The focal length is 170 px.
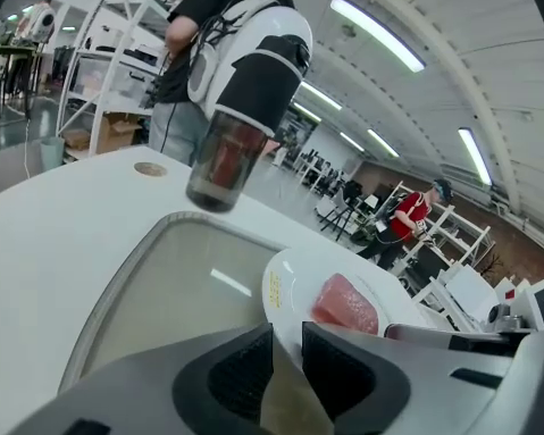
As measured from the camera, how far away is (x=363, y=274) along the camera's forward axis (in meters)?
0.35

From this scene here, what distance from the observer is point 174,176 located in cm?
28.9

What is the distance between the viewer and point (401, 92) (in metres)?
2.21

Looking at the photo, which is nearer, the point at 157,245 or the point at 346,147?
the point at 157,245

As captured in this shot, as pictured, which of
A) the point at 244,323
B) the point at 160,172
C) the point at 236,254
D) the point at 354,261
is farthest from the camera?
the point at 354,261

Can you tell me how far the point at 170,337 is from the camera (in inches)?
3.66

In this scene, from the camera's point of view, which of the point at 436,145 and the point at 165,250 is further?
the point at 436,145

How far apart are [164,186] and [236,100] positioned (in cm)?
16.5

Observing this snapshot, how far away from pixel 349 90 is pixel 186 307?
485.4 cm

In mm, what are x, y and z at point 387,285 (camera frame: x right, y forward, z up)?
(302, 369, -176)

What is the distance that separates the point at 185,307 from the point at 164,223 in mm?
98

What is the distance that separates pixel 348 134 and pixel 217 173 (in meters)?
6.00

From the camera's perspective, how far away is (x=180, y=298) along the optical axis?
0.400ft

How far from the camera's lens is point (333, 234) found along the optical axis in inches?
117.66

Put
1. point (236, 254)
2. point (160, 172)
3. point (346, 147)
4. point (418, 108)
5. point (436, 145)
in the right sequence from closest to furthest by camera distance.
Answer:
1. point (236, 254)
2. point (160, 172)
3. point (418, 108)
4. point (436, 145)
5. point (346, 147)

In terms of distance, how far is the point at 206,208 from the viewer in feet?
0.81

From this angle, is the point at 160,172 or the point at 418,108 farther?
the point at 418,108

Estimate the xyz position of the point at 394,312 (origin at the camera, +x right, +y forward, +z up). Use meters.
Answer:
(0.248, 0.267, -0.193)

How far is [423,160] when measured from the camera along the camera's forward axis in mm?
3463

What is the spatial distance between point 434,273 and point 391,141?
12.601ft

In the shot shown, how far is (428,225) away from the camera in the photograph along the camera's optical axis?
2915 millimetres

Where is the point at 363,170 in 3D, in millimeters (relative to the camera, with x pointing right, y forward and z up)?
(2951, 5084, 1575)

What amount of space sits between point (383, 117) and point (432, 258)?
3.42 metres
